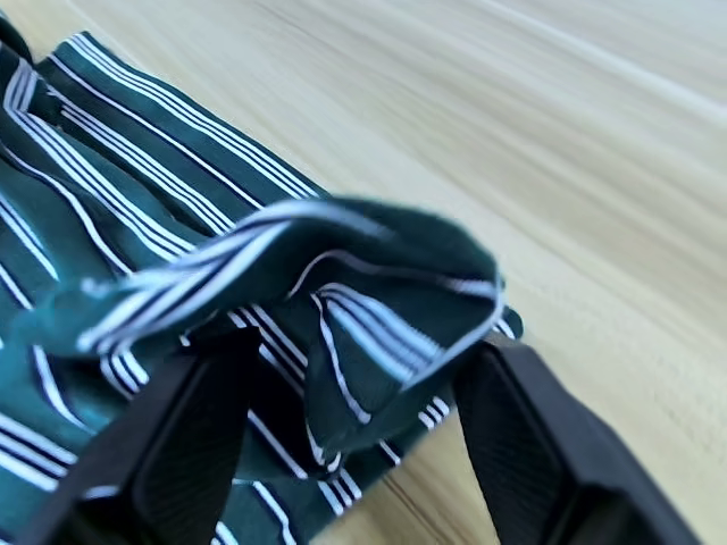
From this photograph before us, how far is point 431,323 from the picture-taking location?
0.237ft

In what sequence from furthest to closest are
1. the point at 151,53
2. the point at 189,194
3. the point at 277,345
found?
the point at 151,53, the point at 189,194, the point at 277,345

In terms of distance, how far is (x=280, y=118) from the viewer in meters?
0.196

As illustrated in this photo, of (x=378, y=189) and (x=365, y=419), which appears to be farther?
(x=378, y=189)

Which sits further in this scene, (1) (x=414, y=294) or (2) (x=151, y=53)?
(2) (x=151, y=53)

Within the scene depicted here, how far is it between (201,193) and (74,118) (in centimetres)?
10.2

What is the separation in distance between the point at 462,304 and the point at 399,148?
5.61 inches

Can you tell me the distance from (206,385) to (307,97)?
193 millimetres

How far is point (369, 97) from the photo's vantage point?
20.7 cm

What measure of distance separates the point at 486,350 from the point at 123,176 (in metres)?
0.183

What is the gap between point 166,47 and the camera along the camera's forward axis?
22.8 cm

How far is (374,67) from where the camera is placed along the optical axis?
221 mm

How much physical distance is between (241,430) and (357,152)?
15.2 cm

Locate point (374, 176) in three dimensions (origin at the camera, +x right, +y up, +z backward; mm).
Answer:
(6, 60, -178)

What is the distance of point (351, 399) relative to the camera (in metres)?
0.084

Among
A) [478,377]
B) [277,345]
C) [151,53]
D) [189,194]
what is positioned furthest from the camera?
[151,53]

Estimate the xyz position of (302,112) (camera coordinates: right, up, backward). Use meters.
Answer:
(-0.035, 0.103, -0.199)

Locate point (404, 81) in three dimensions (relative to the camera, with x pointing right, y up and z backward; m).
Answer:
(0.026, 0.131, -0.215)

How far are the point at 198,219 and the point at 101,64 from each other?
0.521ft

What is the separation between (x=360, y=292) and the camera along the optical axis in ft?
0.285

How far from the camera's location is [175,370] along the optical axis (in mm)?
67

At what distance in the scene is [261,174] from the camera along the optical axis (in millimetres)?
172
